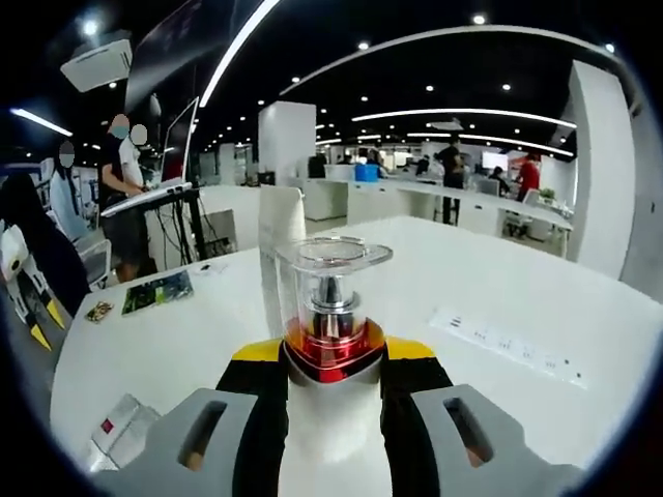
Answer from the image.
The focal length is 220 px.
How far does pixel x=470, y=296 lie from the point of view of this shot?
32.0 centimetres.
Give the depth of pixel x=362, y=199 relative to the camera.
284.6 centimetres.
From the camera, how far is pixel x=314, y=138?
438.1 centimetres.
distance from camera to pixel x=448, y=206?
333.0 centimetres.
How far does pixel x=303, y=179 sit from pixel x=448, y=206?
260.2 centimetres.
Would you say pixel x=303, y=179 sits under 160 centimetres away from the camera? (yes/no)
No.
